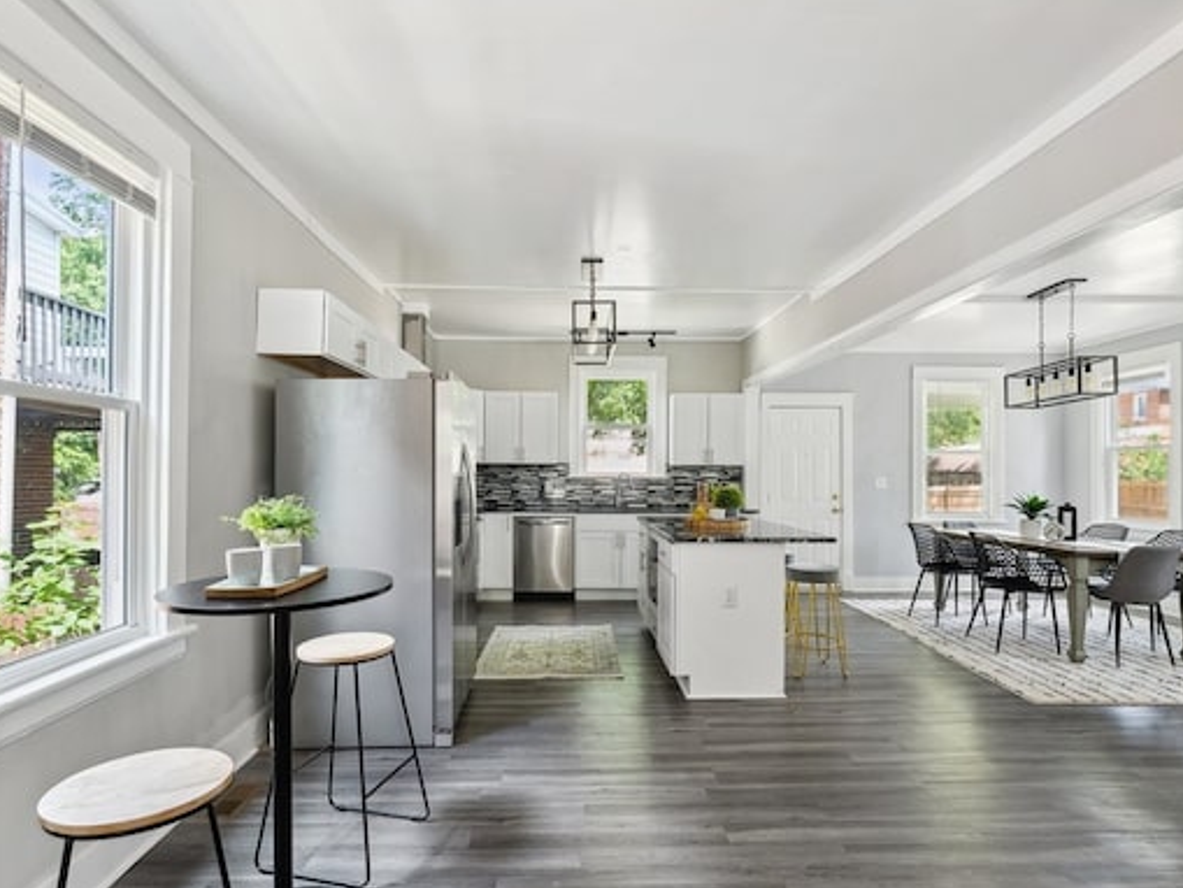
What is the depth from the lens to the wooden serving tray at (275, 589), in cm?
177.1
